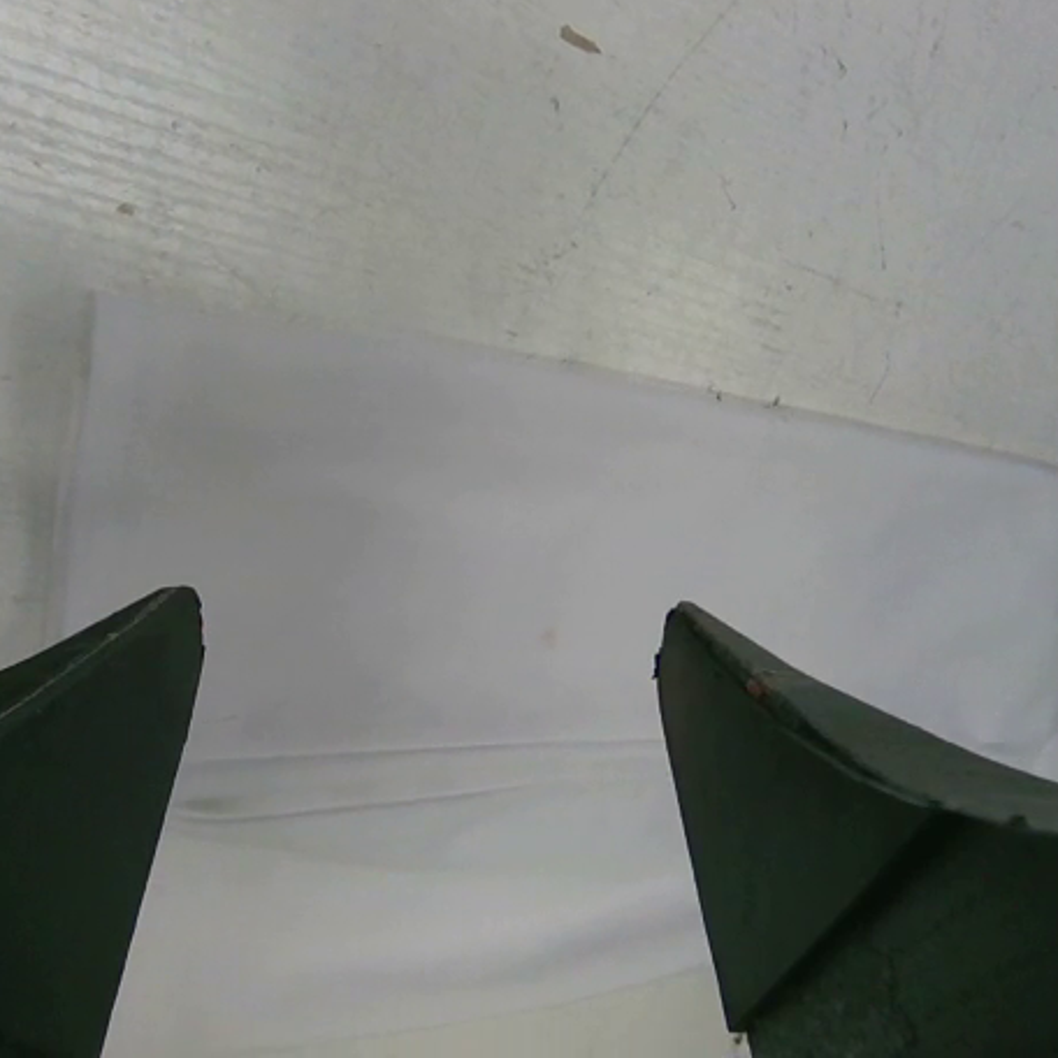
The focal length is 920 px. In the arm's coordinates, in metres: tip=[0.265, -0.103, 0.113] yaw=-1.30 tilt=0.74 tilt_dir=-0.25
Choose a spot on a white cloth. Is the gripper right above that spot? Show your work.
White cloth: pixel (439, 541)
Where the gripper would land: (282, 486)
Error right in the picture ≈ 0.044 m
Error up in the picture ≈ -0.021 m
Picture right, in the arm's axes = (cos(yaw), sin(yaw)) = (cos(-1.30), sin(-1.30)) = (0.267, -0.964)
Picture up, in the arm's axes = (-sin(yaw), cos(yaw)) = (0.964, 0.267)
Move = error right × picture right + error up × picture up = 0.044 × (0.267, -0.964) + (-0.021) × (0.964, 0.267) = (-0.008, -0.048) m
Goal = tip + move = (0.265, -0.103) + (-0.008, -0.048) = (0.257, -0.151) m
Distance to move = √((-0.008)² + (-0.048)²) = 0.049 m
Lined up (within 0.02 m)? 0.049 ≥ 0.02, so no
